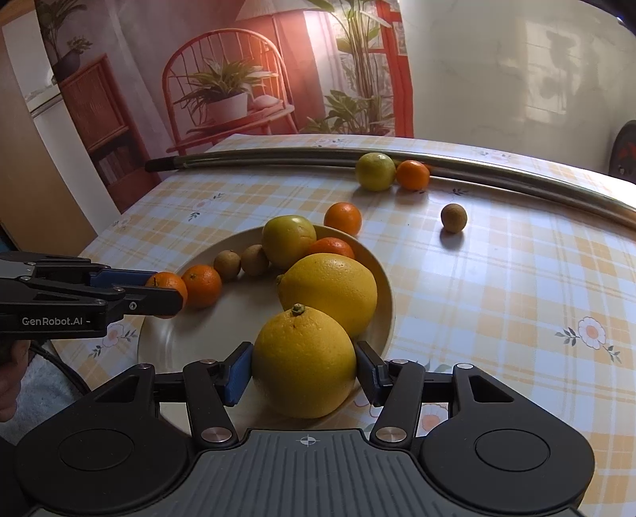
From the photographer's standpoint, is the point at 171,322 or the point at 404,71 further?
the point at 404,71

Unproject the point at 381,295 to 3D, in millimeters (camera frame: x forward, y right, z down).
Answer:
(201, 52, 12)

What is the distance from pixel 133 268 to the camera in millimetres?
338

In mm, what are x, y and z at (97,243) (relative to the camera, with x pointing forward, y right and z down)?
(425, -364, -62)

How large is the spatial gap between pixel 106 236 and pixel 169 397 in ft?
1.571

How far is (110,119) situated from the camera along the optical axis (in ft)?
2.418

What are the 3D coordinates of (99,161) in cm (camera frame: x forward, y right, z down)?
(81.2, -74.0, -41.9)

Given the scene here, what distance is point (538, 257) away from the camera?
0.701 feet

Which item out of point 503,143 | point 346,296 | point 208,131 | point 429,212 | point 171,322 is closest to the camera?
point 346,296

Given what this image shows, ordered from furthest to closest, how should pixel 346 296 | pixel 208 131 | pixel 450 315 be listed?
pixel 208 131 > pixel 450 315 > pixel 346 296

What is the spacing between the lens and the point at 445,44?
0.873 metres

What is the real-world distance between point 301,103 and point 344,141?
1.979ft

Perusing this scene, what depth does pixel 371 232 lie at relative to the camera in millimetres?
287

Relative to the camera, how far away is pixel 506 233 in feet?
0.803

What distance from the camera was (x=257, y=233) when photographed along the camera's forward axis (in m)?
0.280

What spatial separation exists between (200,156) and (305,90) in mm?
611

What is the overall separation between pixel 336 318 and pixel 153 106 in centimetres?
99.7

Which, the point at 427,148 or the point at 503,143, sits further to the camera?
the point at 503,143

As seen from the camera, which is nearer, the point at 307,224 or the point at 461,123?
the point at 307,224

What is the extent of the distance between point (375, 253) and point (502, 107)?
4.305ft

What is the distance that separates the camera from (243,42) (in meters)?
0.721

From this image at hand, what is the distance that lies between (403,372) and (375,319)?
0.112 metres

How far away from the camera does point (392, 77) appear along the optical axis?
0.921m
